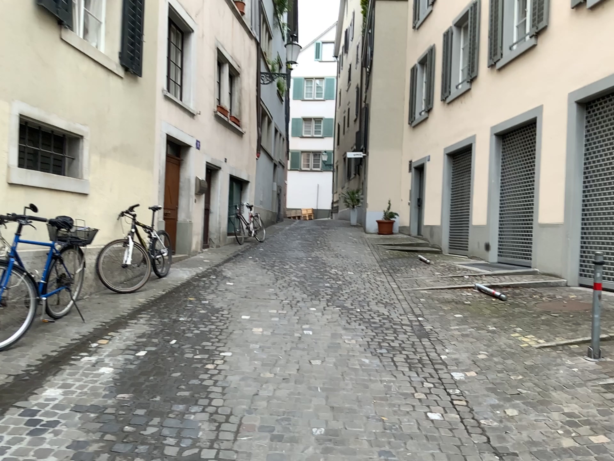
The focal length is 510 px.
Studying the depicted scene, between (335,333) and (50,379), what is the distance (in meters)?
2.48

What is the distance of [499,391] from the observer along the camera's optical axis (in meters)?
3.53

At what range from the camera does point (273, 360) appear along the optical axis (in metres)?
4.05

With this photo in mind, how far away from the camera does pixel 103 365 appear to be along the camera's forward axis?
149 inches

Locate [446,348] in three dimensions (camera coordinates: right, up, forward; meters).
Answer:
(1.26, -1.03, 4.48)

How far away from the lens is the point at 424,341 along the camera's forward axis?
470 centimetres

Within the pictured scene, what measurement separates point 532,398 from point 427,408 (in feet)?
2.45

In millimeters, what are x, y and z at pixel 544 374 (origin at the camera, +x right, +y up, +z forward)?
(1800, -1067, 3793)

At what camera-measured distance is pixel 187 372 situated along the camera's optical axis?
3711 millimetres

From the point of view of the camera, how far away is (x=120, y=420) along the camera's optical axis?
9.59 ft

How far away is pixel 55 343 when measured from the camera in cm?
418

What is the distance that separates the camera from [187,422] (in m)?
2.93

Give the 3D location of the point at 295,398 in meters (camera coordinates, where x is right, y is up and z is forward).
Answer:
(-0.05, -1.09, 3.33)

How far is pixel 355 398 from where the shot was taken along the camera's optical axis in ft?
11.1
